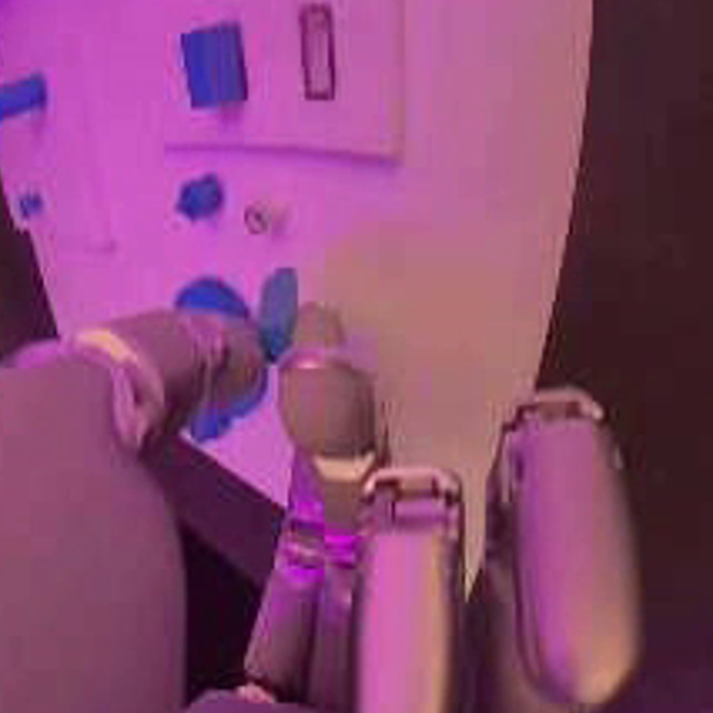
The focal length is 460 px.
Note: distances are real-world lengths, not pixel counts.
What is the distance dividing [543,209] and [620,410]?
57 millimetres

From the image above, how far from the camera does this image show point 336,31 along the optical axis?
0.131 metres

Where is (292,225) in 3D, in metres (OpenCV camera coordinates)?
(-0.024, -0.042, 0.180)

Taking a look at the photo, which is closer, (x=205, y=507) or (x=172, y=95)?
(x=172, y=95)

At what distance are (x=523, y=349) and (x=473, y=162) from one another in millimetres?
49

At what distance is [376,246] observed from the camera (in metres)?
0.163

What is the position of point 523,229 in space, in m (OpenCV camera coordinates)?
(0.050, -0.030, 0.134)

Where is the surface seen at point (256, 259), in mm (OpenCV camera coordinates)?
(-43, -35, 199)

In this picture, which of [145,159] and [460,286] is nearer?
[460,286]

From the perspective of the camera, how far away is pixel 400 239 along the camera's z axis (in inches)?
6.19

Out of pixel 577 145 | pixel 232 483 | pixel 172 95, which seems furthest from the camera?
pixel 232 483

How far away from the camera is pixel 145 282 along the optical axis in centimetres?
25.5

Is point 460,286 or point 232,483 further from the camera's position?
point 232,483

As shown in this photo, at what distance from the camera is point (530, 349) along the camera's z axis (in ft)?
0.481

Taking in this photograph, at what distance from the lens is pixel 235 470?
0.278 metres

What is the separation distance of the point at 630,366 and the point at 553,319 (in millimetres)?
27

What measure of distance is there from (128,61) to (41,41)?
0.092 meters

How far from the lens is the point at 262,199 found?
0.597 ft

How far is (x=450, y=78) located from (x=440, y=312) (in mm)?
62

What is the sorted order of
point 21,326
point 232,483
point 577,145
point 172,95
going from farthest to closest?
point 21,326 > point 232,483 > point 172,95 > point 577,145

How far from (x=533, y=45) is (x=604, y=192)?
0.036m

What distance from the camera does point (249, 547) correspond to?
0.326 meters

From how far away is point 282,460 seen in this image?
0.246 metres
